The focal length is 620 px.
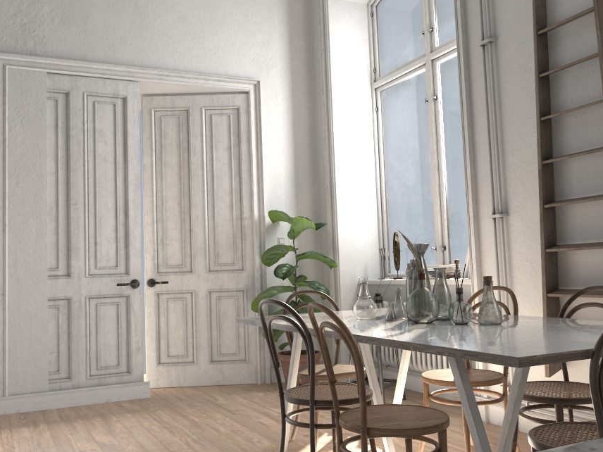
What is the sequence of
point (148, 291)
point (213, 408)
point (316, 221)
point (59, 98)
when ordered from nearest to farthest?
point (213, 408) < point (59, 98) < point (148, 291) < point (316, 221)

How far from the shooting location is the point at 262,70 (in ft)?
20.2

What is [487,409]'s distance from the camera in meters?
4.20

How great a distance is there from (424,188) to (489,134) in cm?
150

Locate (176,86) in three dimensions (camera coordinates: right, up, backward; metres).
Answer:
(-1.18, 1.32, -5.86)

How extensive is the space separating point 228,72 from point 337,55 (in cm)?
109

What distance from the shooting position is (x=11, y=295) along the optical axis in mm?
4981

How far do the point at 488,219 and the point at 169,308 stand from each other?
3.14 metres

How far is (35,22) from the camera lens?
5.24m

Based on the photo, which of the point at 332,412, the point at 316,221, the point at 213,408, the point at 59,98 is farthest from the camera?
the point at 316,221

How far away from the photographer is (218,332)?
19.4ft

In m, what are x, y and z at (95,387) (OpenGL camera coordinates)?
(-1.73, -1.36, -5.20)

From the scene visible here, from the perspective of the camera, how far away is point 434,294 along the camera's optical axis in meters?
3.06

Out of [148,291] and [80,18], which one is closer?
[80,18]

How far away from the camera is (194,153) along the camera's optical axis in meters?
6.01

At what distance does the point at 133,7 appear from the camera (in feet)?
18.5

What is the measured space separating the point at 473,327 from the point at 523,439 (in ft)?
4.89

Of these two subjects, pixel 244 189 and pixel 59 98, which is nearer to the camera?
pixel 59 98

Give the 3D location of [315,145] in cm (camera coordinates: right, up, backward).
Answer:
(14, 82, -638)

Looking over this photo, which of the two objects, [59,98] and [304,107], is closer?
[59,98]

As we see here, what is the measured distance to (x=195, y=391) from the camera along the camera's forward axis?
221 inches

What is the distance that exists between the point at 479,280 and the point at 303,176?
8.19ft

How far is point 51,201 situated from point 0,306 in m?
0.95
